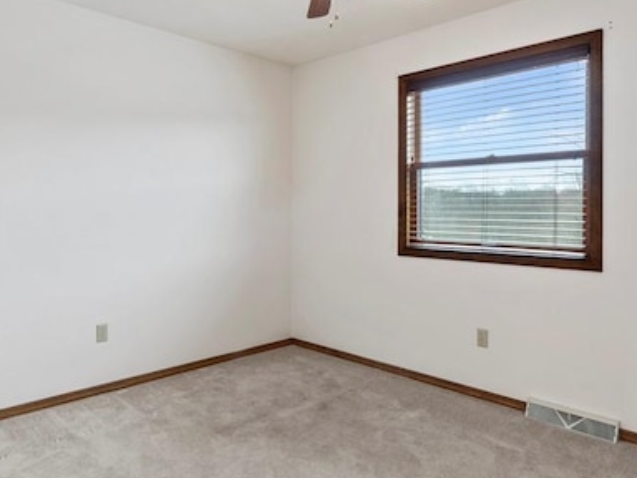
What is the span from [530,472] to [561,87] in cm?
209

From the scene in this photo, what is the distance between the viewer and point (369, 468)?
7.99ft

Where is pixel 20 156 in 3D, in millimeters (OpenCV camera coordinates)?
(-1715, -477, 2970)

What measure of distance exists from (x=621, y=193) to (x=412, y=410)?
1686mm

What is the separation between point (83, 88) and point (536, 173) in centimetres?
284

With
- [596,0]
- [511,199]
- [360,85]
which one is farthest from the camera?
[360,85]

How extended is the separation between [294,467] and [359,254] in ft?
6.22

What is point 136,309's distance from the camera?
3.55 metres

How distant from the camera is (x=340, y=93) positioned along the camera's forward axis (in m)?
4.11

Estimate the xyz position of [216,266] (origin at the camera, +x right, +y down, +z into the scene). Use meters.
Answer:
(-0.79, 0.21, 4.02)

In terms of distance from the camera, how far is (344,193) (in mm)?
4123

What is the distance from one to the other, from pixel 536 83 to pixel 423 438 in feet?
7.07

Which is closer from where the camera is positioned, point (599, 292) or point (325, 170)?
point (599, 292)

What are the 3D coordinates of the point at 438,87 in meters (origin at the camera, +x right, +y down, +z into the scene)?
(0.84, -1.06, 3.54)

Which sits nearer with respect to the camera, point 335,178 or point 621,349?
point 621,349

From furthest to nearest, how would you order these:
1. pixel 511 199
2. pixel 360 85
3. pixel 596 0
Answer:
1. pixel 360 85
2. pixel 511 199
3. pixel 596 0

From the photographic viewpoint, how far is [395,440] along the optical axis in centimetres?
272

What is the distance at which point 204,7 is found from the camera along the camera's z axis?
10.3 feet

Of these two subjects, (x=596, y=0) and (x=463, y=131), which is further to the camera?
(x=463, y=131)

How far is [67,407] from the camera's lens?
3127mm

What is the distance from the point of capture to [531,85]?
311 cm

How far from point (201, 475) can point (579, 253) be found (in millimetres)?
2304

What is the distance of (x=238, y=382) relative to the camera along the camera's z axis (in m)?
3.59
